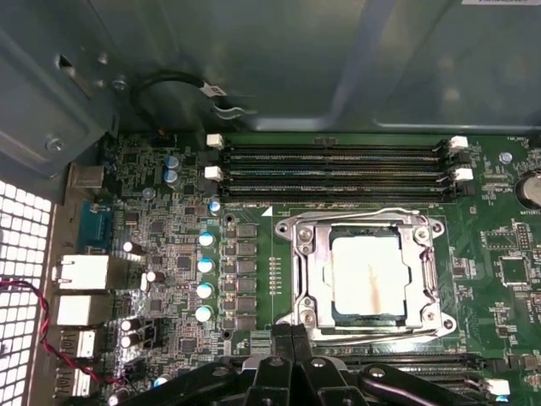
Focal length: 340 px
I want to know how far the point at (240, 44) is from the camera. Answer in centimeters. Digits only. 14.8
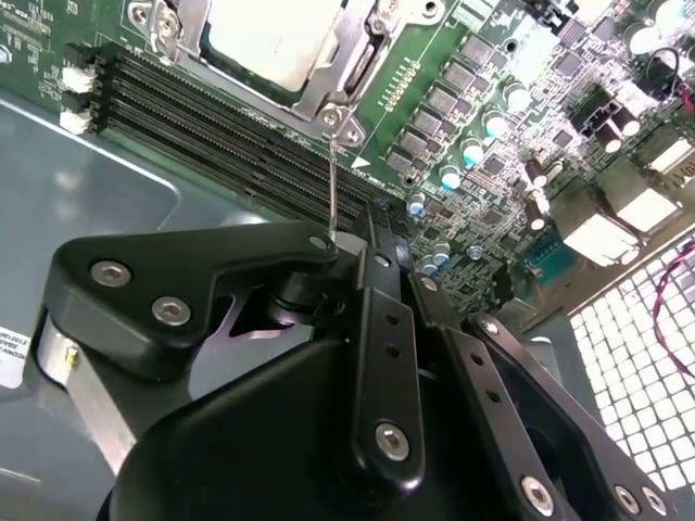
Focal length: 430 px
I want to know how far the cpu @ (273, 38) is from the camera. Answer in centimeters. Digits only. 15.5
